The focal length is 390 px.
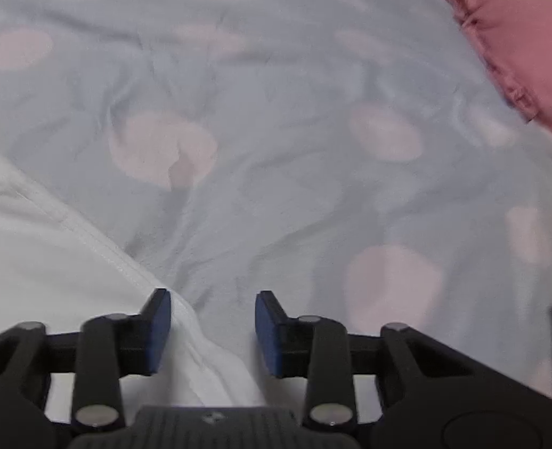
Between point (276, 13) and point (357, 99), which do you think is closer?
point (357, 99)

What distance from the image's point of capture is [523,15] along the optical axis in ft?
1.555

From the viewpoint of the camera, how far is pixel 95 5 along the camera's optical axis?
312mm

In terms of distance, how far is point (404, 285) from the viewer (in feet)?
0.748

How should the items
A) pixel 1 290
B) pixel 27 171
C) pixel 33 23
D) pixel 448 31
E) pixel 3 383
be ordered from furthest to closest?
pixel 448 31 → pixel 33 23 → pixel 27 171 → pixel 1 290 → pixel 3 383

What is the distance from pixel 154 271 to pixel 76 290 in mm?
41

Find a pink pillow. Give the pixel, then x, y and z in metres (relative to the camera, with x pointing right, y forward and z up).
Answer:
(542,49), at (0.394, 0.431, 0.237)

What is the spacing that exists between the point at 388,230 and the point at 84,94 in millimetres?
225

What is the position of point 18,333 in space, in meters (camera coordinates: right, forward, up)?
(-0.062, 0.080, -0.028)

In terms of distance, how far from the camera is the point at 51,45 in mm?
265

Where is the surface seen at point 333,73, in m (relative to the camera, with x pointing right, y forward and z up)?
(0.054, 0.336, 0.133)

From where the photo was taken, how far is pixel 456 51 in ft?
1.529

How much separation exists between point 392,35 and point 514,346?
1.206 ft

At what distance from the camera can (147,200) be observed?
8.33 inches

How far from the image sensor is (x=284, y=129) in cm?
27.4

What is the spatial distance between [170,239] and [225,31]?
0.227 meters

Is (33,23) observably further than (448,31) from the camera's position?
No

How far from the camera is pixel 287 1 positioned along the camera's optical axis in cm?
40.7
